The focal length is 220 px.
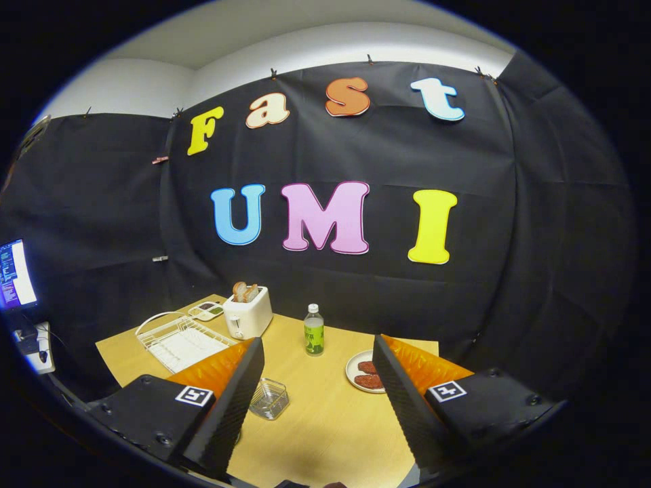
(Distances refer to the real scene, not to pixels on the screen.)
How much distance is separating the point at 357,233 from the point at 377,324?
437mm

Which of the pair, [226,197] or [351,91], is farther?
[226,197]

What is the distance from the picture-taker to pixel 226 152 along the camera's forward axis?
36.64 inches

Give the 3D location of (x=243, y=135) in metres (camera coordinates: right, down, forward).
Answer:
(-0.384, -0.597, 0.883)

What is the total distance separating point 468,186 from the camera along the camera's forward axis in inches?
25.67

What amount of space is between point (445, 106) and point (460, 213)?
49.7 centimetres

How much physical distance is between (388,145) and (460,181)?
0.296m

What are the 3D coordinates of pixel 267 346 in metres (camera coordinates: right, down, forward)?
(-0.196, 0.398, 0.660)

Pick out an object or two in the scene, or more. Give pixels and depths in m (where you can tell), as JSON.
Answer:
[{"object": "small tray", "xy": [206, 310], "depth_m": 0.871}, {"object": "white wire dish rack", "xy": [181, 338]}, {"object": "white plate", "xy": [354, 371], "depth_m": 0.523}, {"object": "bottle", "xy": [314, 330], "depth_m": 0.591}, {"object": "white toaster", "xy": [247, 312], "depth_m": 0.658}, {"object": "wooden table", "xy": [321, 427]}]

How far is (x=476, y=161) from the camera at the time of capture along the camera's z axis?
62.2 centimetres

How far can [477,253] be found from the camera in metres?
0.684

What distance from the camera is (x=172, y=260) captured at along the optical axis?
3.717 ft

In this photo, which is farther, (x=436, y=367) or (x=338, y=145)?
(x=338, y=145)

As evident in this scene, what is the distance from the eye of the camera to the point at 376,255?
795 mm

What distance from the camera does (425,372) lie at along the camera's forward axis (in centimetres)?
8.6

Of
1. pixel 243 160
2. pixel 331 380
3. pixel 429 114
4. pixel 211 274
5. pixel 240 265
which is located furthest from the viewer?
pixel 211 274

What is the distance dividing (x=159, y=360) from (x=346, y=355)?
0.637 m

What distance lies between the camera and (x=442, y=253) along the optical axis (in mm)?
724
